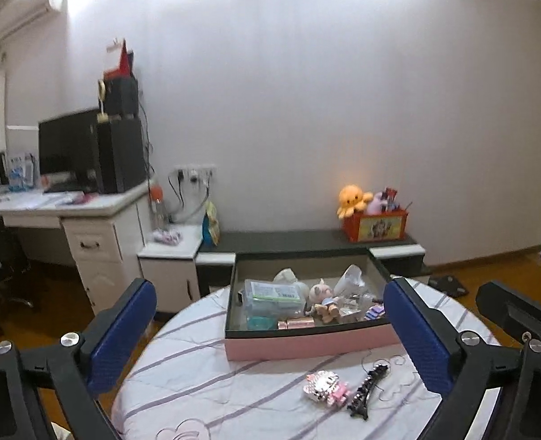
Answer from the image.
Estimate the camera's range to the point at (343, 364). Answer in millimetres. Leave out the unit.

333

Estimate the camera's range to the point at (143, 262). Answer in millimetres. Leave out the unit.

1222

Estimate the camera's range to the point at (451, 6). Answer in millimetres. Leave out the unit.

1125

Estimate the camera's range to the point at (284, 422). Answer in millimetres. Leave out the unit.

250

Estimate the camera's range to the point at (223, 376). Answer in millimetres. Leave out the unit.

317

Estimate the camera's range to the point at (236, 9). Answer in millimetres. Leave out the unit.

1173

